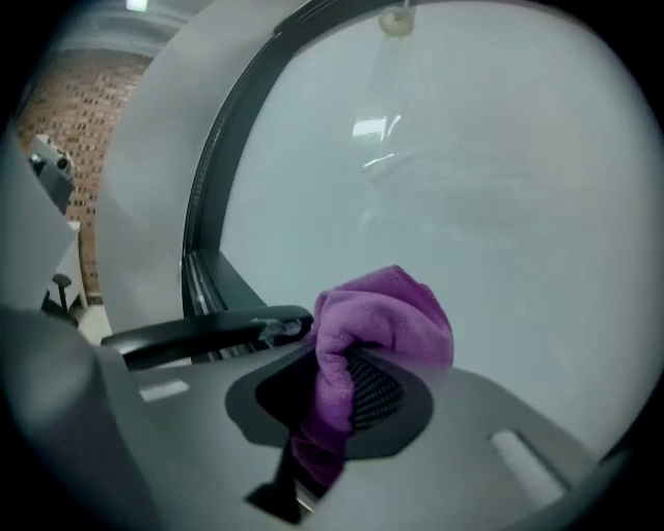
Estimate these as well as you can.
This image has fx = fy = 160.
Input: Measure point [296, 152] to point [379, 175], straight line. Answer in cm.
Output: 15.5 centimeters.
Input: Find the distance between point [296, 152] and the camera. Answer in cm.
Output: 21.3 centimeters.
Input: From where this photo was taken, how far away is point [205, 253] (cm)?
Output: 33.8 centimeters.
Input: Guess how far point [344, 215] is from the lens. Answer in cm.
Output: 16.3 centimeters.
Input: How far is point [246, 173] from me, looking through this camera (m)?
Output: 0.308 meters.
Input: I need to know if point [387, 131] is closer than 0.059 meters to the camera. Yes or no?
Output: No.
